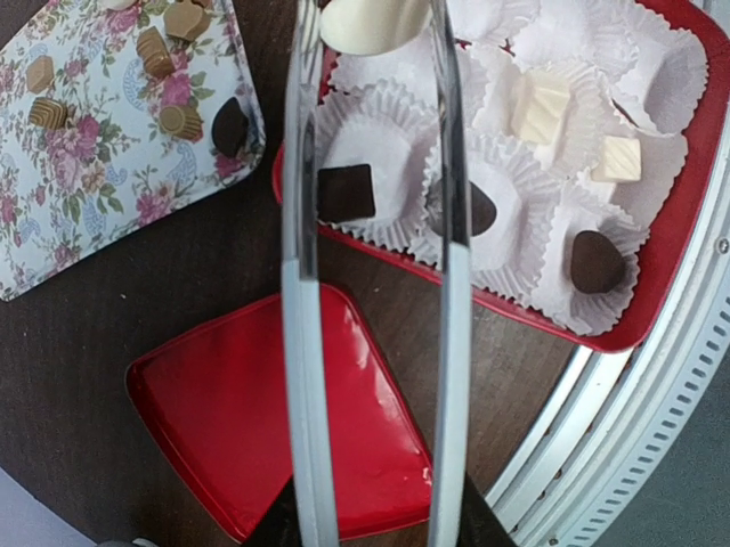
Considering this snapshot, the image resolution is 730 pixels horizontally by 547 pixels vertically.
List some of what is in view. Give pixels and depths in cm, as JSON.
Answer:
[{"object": "pale chocolate", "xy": [371, 23], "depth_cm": 10.7}, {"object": "red box", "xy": [684, 228], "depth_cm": 13.9}]

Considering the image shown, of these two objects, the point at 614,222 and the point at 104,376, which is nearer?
the point at 614,222

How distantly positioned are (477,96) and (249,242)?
146 mm

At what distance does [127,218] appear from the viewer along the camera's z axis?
212mm

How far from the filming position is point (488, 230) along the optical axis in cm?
19.3

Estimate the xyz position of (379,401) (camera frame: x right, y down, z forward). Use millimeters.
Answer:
(3, 71, 227)

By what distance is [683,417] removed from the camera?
0.691 feet

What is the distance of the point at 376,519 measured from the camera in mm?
248

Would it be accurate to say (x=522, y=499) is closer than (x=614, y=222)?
No

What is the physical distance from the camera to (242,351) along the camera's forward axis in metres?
0.228

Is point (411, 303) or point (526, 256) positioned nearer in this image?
point (526, 256)

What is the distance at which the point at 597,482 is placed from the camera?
0.747ft

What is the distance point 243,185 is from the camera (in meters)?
0.206

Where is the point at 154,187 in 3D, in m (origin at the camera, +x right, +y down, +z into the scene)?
(-0.137, -0.060, 0.207)

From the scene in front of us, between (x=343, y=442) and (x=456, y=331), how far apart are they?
7.90 inches

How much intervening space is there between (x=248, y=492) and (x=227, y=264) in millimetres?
177

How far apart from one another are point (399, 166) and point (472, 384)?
0.434 feet

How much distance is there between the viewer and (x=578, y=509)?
0.769 feet
